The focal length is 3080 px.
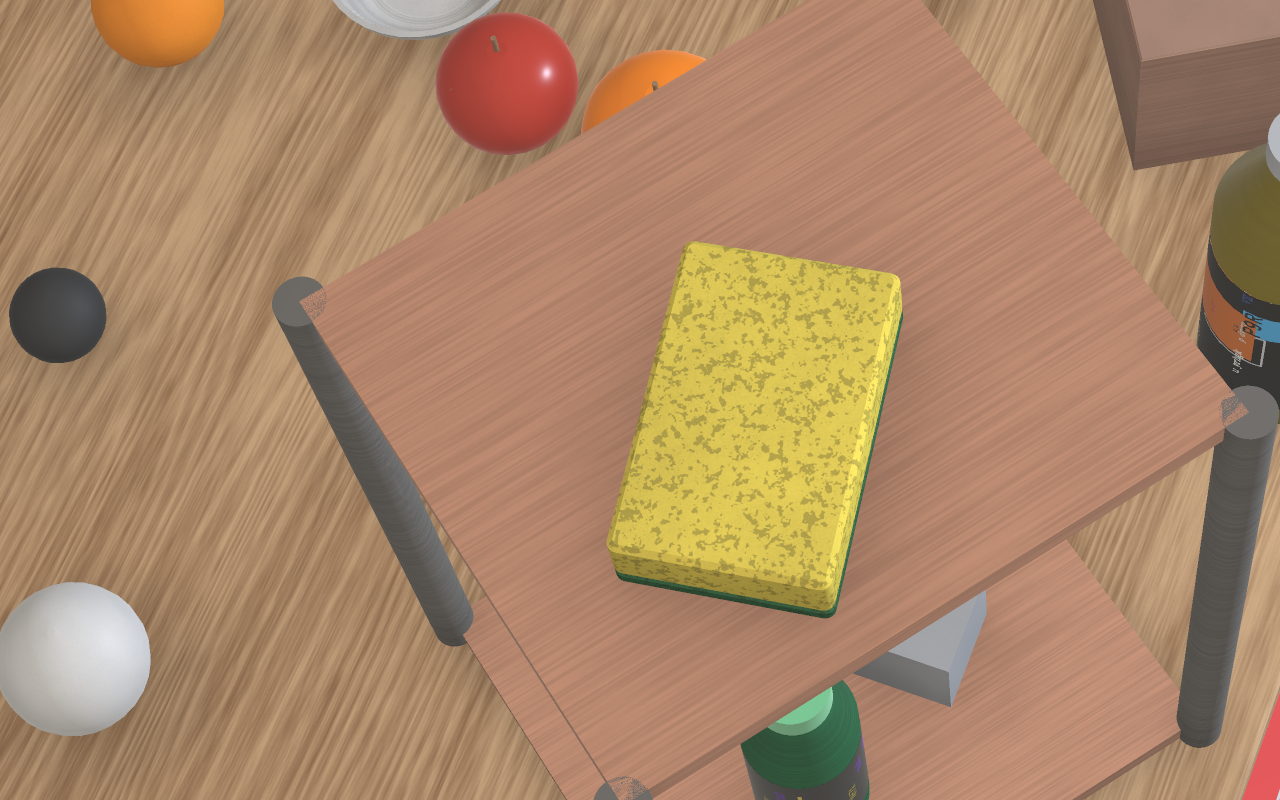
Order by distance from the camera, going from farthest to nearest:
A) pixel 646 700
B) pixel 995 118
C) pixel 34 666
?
1. pixel 34 666
2. pixel 995 118
3. pixel 646 700

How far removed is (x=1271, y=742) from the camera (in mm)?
2023

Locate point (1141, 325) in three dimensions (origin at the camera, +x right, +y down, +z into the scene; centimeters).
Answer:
(16.2, -2.4, 99.1)

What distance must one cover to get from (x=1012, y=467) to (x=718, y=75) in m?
0.176

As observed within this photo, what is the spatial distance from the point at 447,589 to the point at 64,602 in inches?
6.30

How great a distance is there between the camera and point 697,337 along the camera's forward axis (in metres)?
0.976

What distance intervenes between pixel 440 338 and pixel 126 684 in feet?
1.070

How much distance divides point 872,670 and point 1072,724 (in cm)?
8.4

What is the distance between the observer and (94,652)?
1263 millimetres

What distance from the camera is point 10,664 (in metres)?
1.268

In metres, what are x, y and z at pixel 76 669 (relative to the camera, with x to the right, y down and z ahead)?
(-0.231, 0.110, 1.261)

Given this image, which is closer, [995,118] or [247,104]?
[995,118]

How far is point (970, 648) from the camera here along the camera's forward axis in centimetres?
126.3

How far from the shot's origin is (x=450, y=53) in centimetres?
137.1

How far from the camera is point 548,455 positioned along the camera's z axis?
3.268ft

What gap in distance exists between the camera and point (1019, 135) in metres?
1.025
